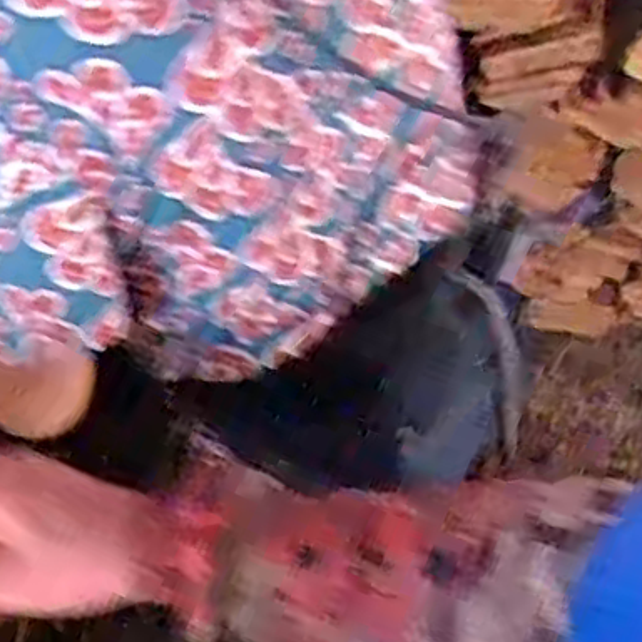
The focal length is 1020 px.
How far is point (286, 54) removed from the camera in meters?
0.52

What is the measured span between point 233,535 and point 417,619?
0.09 meters

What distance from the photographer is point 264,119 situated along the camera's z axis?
51.7cm

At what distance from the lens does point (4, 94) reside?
460 mm

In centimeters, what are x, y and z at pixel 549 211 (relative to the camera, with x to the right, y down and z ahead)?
(30.2, -14.8, 140.9)

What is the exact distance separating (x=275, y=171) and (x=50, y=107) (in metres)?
0.13

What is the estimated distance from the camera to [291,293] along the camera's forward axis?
611 millimetres

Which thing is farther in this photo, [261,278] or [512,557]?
[261,278]

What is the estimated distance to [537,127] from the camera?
1289 millimetres

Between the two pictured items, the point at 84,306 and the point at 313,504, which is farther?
the point at 84,306

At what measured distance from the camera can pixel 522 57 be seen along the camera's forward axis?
1.21 metres

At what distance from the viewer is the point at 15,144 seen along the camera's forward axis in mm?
473

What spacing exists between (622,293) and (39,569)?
1.23 m

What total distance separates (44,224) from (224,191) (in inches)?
3.74

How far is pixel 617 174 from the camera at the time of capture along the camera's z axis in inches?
53.39

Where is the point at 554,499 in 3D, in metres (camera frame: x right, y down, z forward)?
(0.099, 0.076, 0.456)

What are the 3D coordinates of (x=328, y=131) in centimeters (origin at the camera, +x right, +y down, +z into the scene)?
(0.4, -10.4, 56.3)

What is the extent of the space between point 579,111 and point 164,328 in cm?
79.7

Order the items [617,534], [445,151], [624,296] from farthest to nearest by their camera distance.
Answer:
[624,296] → [445,151] → [617,534]

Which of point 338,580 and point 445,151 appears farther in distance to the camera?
point 445,151

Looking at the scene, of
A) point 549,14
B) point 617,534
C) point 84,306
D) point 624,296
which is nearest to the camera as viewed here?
point 617,534

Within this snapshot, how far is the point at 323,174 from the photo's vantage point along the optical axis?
0.57 meters

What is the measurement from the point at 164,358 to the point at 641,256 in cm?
101.4
